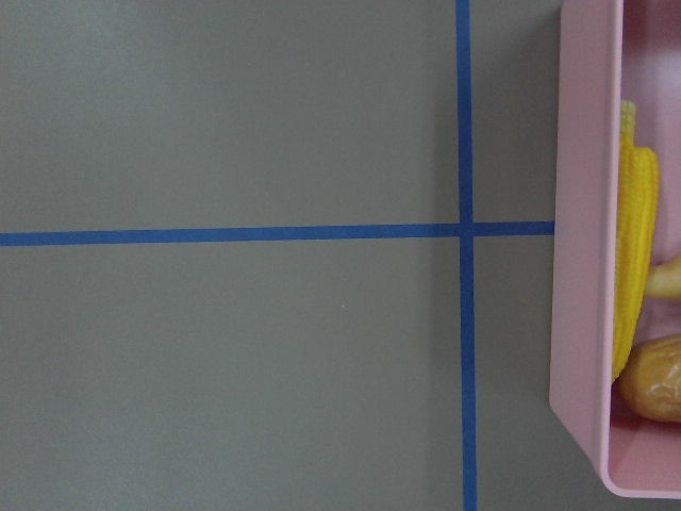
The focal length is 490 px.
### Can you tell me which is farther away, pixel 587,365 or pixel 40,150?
Pixel 40,150

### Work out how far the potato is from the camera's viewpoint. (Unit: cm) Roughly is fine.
Around 32 centimeters

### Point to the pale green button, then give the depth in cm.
Not in this picture

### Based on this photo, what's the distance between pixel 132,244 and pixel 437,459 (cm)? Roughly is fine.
Around 28 centimeters

